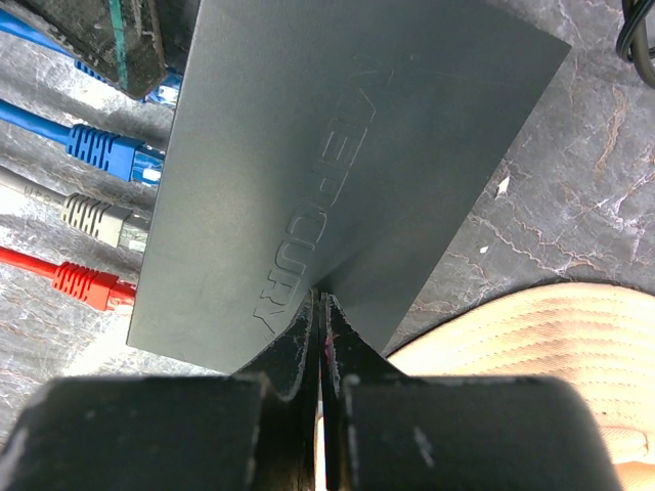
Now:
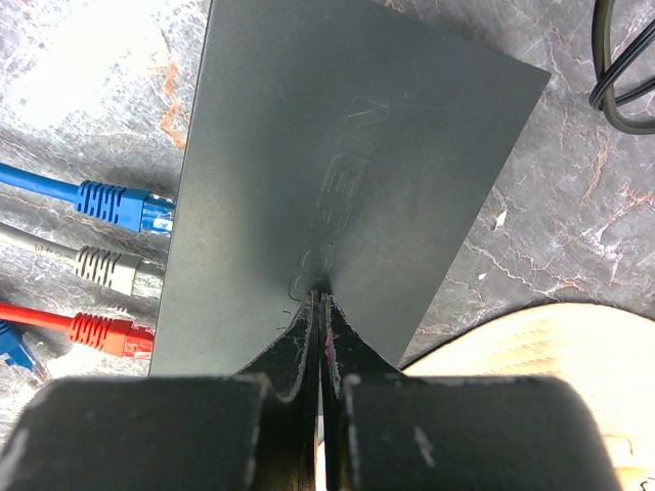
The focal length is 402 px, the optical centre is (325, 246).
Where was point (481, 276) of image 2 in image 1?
[483, 250]
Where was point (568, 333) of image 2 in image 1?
[580, 316]
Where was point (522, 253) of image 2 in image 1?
[528, 224]
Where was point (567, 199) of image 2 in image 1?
[579, 165]
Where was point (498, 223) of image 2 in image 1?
[501, 190]
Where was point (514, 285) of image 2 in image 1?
[520, 261]
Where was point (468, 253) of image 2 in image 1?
[467, 223]
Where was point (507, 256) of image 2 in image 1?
[511, 227]
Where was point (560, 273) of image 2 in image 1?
[572, 249]
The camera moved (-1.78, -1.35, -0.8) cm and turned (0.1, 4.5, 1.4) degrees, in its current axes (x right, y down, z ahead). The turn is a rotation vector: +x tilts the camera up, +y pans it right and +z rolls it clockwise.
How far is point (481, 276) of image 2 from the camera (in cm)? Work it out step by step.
Same point in image 1: (483, 250)
Lens distortion: small
With the camera's turn undone = (483, 250) rotated by (-0.1, -4.5, -1.4) degrees = (448, 247)
Shift in x = 448 - 481 = -33 px
Pixels from centre = 448 - 325 = 123 px
Depth = (focal length × move right - pixels from centre × move ahead) / shift = (402 × (-1.78) - 123 × (-0.8)) / (-33) = (-715.56 - (-98.4)) / (-33) = -617.16 / (-33) = 18.7 cm
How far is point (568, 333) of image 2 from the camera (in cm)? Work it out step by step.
Same point in image 1: (580, 316)
Lens distortion: small
With the camera's turn undone = (580, 316) rotated by (-0.1, -4.5, -1.4) degrees = (539, 308)
Shift in x = 539 - 568 = -29 px
Pixels from centre = 539 - 325 = 214 px
Depth = (focal length × move right - pixels from centre × move ahead) / shift = (402 × (-1.78) - 214 × (-0.8)) / (-29) = (-715.56 - (-171.2)) / (-29) = -544.36 / (-29) = 18.8 cm
